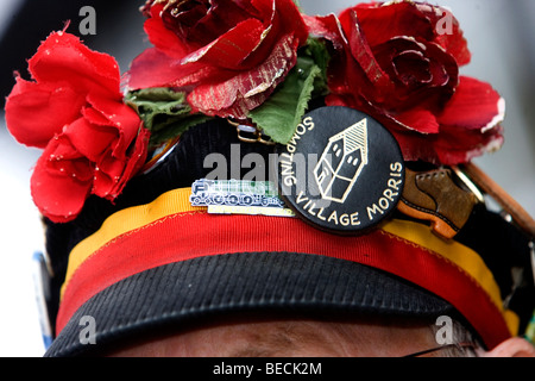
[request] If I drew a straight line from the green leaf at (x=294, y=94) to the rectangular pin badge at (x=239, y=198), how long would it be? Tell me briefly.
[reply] The distance is about 0.056 metres.
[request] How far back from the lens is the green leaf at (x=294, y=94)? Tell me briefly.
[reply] The camera is 0.400 metres from the green leaf at (x=294, y=94).
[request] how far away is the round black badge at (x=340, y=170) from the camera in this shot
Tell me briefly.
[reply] The camera is 0.388 metres from the round black badge at (x=340, y=170).
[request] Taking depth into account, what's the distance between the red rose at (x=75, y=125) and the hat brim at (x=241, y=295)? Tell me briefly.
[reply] Close to 0.111 metres.
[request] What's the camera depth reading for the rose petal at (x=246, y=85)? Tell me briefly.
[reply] It's about 0.390 metres away.
